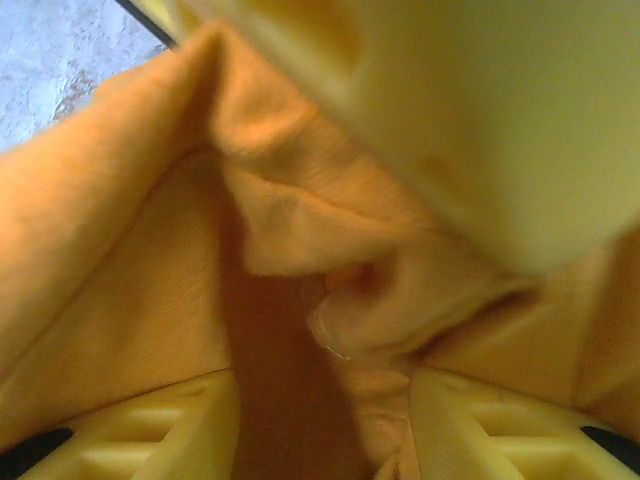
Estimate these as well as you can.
Give me the range from the camera to point 97,66.

23.6 centimetres.

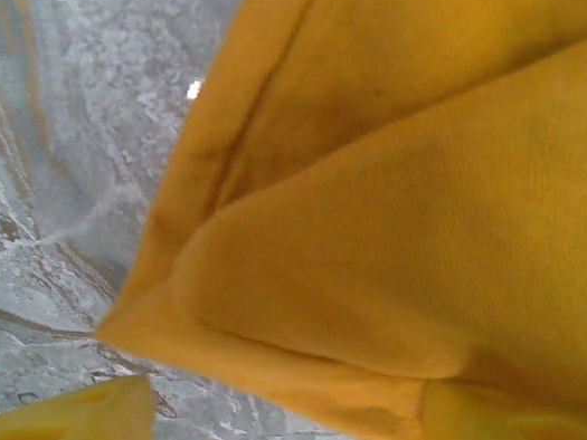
Give me the range from the camera to point 458,191.

6.6 centimetres.

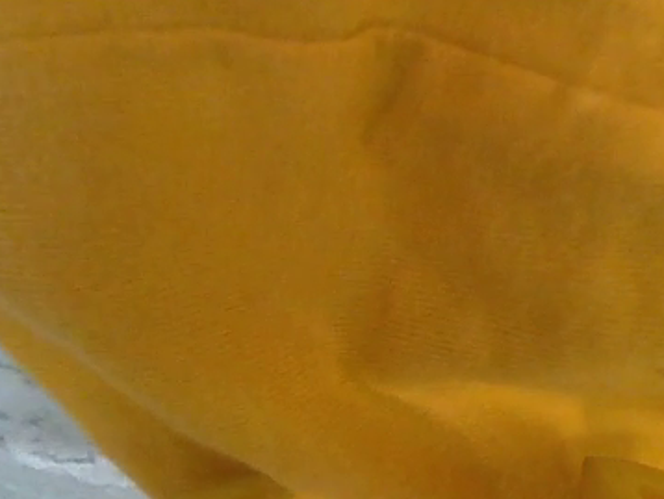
Give me the range from the camera to point 575,423.

8.8 centimetres.

